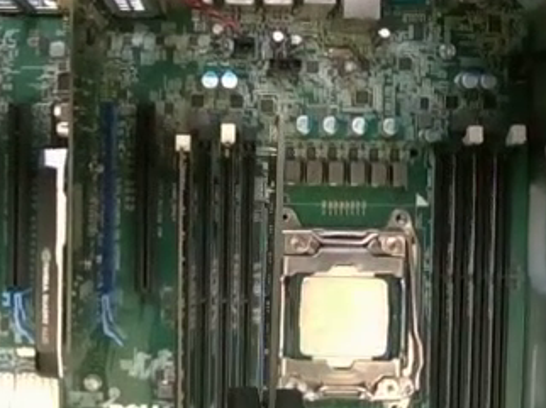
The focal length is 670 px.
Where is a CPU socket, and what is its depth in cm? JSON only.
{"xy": [348, 319], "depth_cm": 32.0}
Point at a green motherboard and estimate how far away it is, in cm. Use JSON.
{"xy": [134, 166], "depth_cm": 32.5}
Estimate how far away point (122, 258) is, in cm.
32.6
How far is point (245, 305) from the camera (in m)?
0.32
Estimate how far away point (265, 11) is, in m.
0.32
